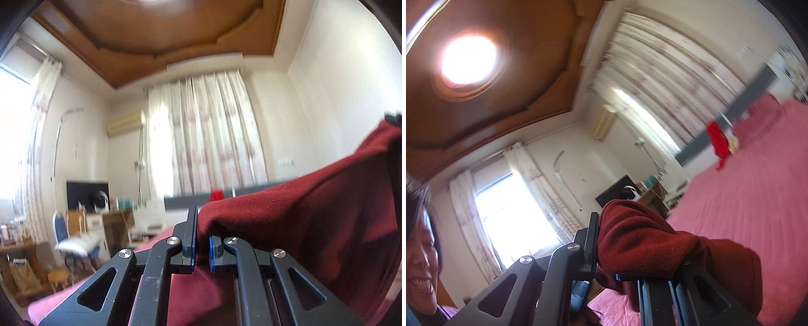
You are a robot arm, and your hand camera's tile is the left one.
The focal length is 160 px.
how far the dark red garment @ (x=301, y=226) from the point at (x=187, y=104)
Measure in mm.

2469 millimeters

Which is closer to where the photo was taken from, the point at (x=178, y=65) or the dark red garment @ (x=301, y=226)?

the dark red garment @ (x=301, y=226)

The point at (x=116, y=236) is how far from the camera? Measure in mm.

1911 millimeters

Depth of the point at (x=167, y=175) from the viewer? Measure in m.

2.198 meters

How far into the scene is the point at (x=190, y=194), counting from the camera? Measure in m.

2.099 meters

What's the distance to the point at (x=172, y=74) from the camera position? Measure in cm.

224.1 centimeters

